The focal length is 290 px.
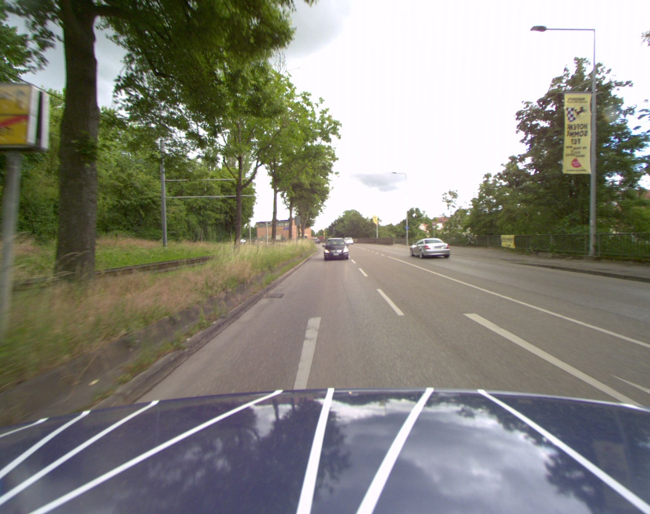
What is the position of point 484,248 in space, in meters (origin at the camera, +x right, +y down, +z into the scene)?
(15.23, -0.87, 27.60)

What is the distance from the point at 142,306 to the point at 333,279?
785cm

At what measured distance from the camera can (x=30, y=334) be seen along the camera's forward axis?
10.4 feet

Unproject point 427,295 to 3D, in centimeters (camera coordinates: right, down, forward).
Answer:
(289, 107, 821)

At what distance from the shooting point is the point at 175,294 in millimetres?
5513

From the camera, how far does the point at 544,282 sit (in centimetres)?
917

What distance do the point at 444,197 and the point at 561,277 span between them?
1410 inches

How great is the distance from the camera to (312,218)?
50.6 meters

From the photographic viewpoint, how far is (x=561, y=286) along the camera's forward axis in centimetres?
865

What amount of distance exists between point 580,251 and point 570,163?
4288 millimetres

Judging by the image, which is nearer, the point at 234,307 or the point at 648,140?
the point at 234,307

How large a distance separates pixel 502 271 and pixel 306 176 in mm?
19737

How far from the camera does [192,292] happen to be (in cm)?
573

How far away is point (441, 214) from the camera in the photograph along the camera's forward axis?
4386 cm

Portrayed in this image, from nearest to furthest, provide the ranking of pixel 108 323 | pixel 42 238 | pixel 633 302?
pixel 108 323, pixel 633 302, pixel 42 238

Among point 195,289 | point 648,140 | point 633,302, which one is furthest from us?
point 648,140

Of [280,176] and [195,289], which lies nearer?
[195,289]

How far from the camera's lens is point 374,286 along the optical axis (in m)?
10.1

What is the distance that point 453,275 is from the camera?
38.5ft

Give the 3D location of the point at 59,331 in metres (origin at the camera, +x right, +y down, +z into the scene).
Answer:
(-2.76, 0.77, 3.16)

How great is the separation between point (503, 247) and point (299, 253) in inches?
648

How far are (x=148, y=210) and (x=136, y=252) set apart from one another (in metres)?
7.56

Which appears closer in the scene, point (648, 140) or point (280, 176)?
point (648, 140)
